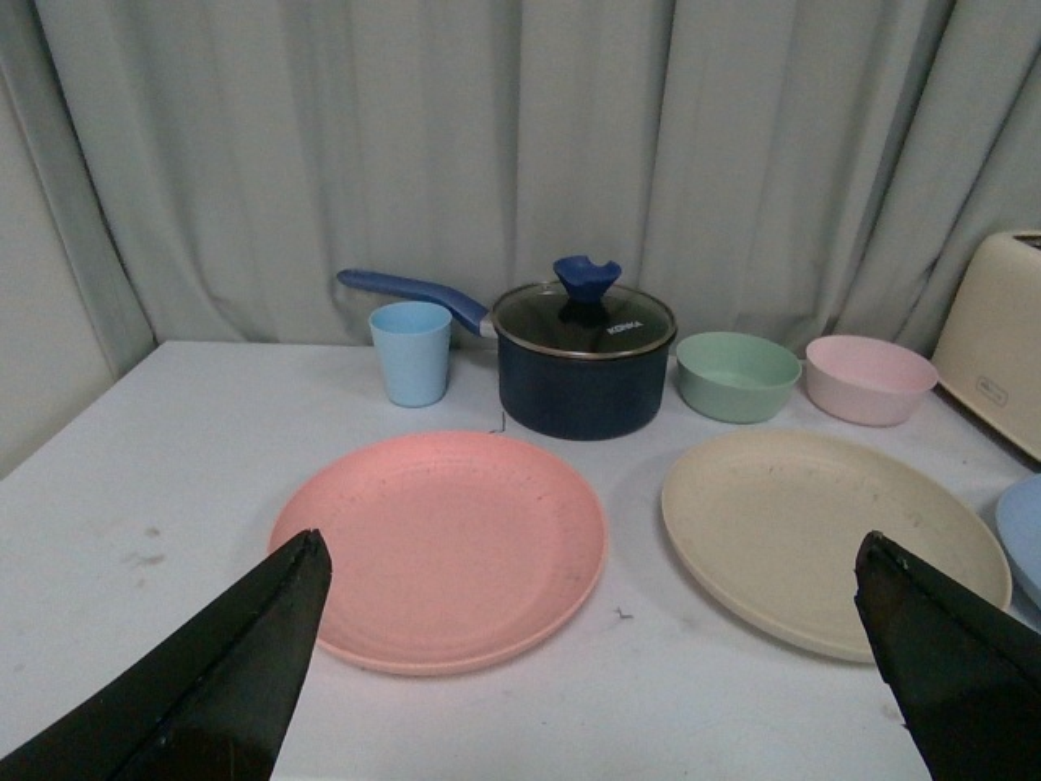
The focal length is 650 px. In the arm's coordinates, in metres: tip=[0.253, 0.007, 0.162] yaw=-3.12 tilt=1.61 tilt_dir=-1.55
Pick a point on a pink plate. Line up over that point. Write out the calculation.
Pink plate: pixel (438, 545)
Going straight down, the gripper lands: below the picture
Offset right in the picture: about -0.057 m
Offset up in the picture: about 0.279 m
Picture right, in the arm's axes = (cos(yaw), sin(yaw)) = (cos(-3.12), sin(-3.12)) = (-1.000, -0.022)
Picture up, in the arm's axes = (-sin(yaw), cos(yaw)) = (0.022, -1.000)
Move = offset right * picture right + offset up * picture up = -0.057 * (-1.000, -0.022) + 0.279 * (0.022, -1.000) = (0.063, -0.278) m
Target = tip + move = (0.253, 0.007) + (0.063, -0.278) = (0.316, -0.271) m
Length of the move = sqrt(0.063^2 + (-0.278)^2) = 0.285 m
Lined up before the move (within 0.02 m)? 0.285 >= 0.02, so no
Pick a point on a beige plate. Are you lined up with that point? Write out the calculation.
Beige plate: pixel (831, 529)
Going straight down, the gripper lands: below the picture
Offset right in the picture: about 0.230 m
Offset up in the picture: about 0.296 m
Picture right, in the arm's axes = (cos(yaw), sin(yaw)) = (cos(-3.12), sin(-3.12)) = (-1.000, -0.022)
Picture up, in the arm's axes = (-sin(yaw), cos(yaw)) = (0.022, -1.000)
Move = offset right * picture right + offset up * picture up = 0.230 * (-1.000, -0.022) + 0.296 * (0.022, -1.000) = (-0.223, -0.301) m
Target = tip + move = (0.253, 0.007) + (-0.223, -0.301) = (0.030, -0.294) m
Length of the move = sqrt((-0.223)^2 + (-0.301)^2) = 0.375 m
Lined up (within 0.02 m)? 0.375 >= 0.02, so no
